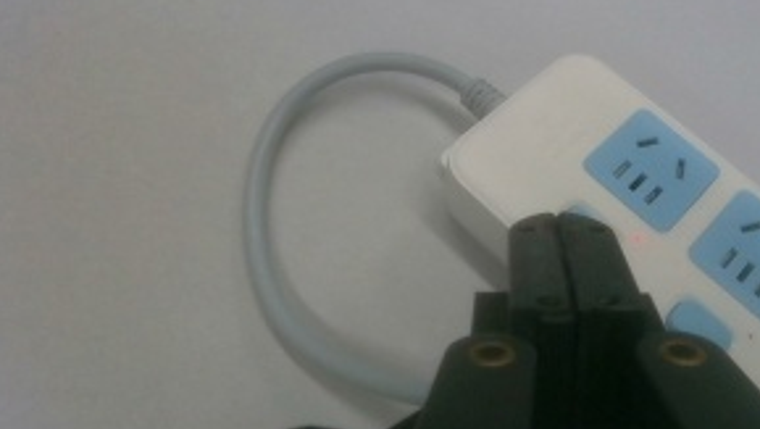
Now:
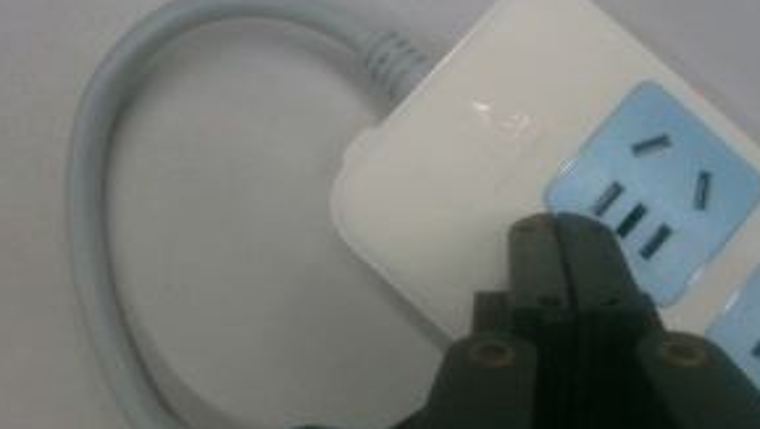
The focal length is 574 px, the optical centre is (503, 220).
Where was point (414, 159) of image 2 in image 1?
[503, 138]
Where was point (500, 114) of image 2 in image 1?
[556, 119]
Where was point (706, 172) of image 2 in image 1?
[682, 159]
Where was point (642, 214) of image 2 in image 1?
[644, 179]
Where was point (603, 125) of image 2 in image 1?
[618, 129]
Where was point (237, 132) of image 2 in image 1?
[366, 145]
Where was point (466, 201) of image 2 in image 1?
[535, 163]
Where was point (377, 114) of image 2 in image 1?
[461, 140]
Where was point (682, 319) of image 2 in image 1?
[673, 241]
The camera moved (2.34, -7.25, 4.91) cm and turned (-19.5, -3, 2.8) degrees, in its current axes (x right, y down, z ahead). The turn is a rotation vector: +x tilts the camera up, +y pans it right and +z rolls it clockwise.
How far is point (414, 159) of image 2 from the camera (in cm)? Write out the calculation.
In image 1: (503, 138)
Lens distortion: small
With the camera's turn undone = (503, 138) rotated by (19.5, 3, -2.8) degrees = (525, -81)
Parallax in y = -81 − 159 = -240 px
Pixels from centre = -81 − 220 = -301 px
Depth = (focal length × move down − pixels from centre × move ahead) / parallax = (574 × (-7.25) − (-301) × 4.91) / (-240) = (-4161.5 − (-1477.91)) / (-240) = -2683.59 / (-240) = 11.2 cm
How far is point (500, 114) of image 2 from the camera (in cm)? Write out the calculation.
In image 1: (556, 119)
Lens distortion: small
With the camera's turn undone = (556, 119) rotated by (19.5, 3, -2.8) degrees = (585, -110)
Parallax in y = -110 − 114 = -224 px
Pixels from centre = -110 − 220 = -330 px
Depth = (focal length × move down − pixels from centre × move ahead) / parallax = (574 × (-7.25) − (-330) × 4.91) / (-224) = (-4161.5 − (-1620.3)) / (-224) = -2541.2 / (-224) = 11.3 cm
